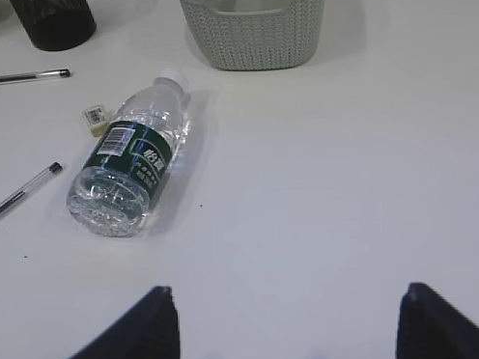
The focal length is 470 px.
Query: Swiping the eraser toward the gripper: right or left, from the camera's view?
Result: right
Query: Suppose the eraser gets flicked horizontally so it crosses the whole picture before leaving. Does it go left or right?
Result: right
